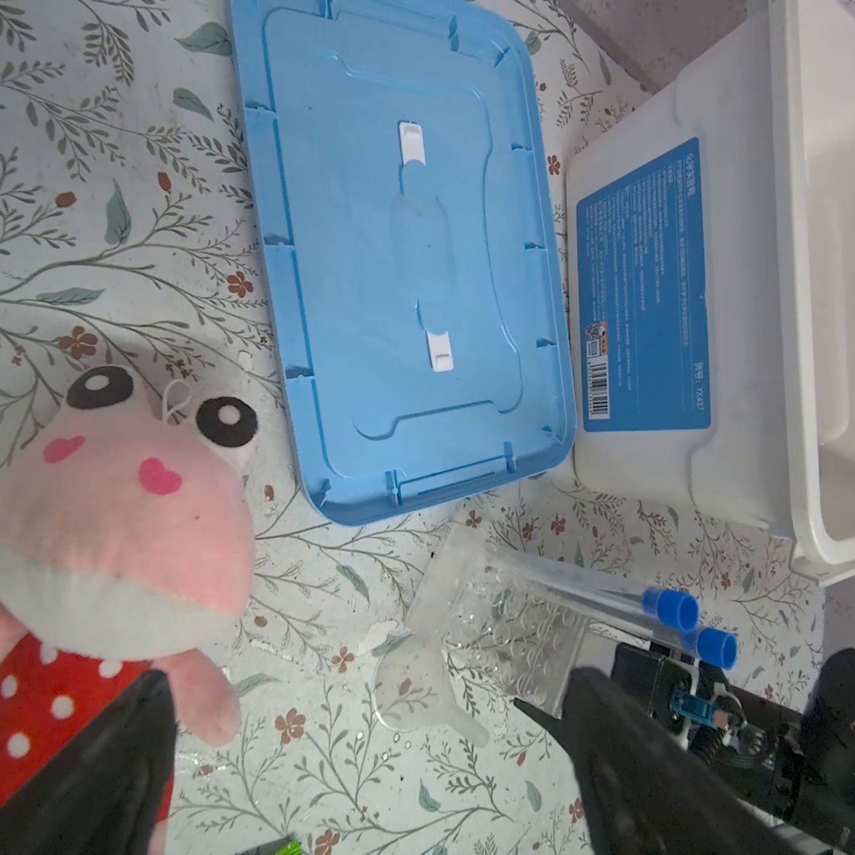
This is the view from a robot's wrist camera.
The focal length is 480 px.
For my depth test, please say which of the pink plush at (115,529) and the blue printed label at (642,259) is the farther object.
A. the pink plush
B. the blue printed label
B
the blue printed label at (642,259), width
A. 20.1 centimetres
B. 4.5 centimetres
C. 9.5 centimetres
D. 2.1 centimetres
C
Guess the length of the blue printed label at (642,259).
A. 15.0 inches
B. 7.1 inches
B
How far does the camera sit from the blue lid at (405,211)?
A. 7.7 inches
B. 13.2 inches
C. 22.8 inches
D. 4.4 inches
B
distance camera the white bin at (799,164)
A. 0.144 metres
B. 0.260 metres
B
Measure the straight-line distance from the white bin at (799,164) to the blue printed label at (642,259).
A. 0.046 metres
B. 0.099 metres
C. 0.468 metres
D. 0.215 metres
B
